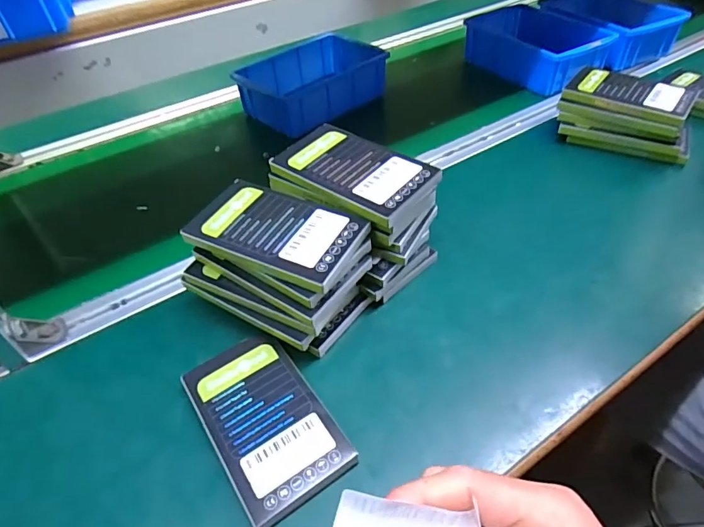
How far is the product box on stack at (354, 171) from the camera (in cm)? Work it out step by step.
Edges: (287, 147), (416, 215)
Actual span: about 12.7 cm
Span in pixels = sqrt((416 - 287)^2 + (215 - 147)^2) = 146 px
Focal length: about 470 px
Distance from the camera = focal length * actual span / span in pixels = 470 * 12.7 / 146 = 40.9 cm
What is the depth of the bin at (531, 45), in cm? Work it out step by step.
Edges: (466, 19), (603, 65)
Actual span: about 22.6 cm
Span in pixels = sqrt((603 - 466)^2 + (65 - 19)^2) = 145 px
Distance from the camera = focal length * actual span / span in pixels = 470 * 22.6 / 145 = 73.3 cm
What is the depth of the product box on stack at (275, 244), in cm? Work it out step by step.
Edges: (203, 210), (353, 264)
Actual span: about 12.9 cm
Span in pixels = sqrt((353 - 203)^2 + (264 - 210)^2) = 159 px
Distance from the camera = focal length * actual span / span in pixels = 470 * 12.9 / 159 = 38.1 cm
